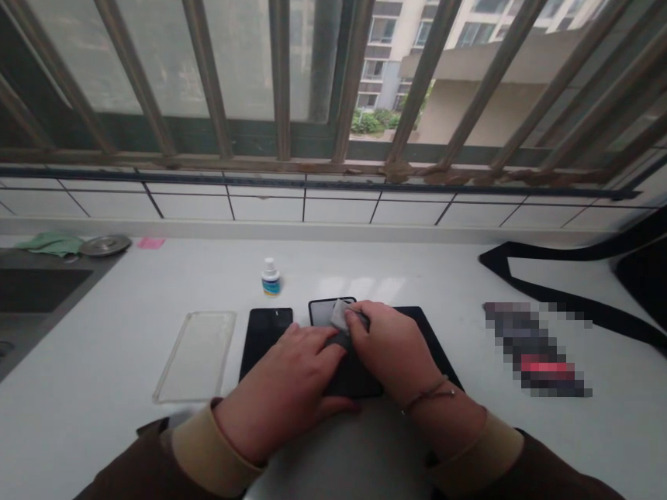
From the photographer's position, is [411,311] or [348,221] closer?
[411,311]

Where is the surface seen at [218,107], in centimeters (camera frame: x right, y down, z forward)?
(-17.3, -28.6, 35.3)

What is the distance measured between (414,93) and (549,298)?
0.536 meters

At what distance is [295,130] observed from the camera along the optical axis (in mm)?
531

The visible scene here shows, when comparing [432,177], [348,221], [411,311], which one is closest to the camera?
[411,311]

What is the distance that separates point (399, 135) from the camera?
42.5 cm

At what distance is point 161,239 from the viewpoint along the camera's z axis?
1.706 ft

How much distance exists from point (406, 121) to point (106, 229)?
638mm

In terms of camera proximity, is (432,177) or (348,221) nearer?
(432,177)

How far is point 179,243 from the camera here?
1.694 feet

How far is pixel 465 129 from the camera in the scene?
1.407ft

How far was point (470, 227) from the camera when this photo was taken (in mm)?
598

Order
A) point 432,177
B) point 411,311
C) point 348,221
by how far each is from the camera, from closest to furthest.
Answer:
1. point 411,311
2. point 432,177
3. point 348,221

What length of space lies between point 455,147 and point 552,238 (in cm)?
40.0

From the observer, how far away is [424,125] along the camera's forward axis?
2.460m

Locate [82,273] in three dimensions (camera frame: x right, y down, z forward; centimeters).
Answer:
(-46.2, 5.9, 41.5)

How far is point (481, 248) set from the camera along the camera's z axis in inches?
23.36

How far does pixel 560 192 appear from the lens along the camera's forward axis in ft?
1.772

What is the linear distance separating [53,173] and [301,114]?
0.483 m

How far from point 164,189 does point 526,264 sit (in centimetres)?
73.8

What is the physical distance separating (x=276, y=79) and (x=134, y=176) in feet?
1.057

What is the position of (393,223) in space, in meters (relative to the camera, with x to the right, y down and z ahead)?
(0.132, -0.080, 0.571)
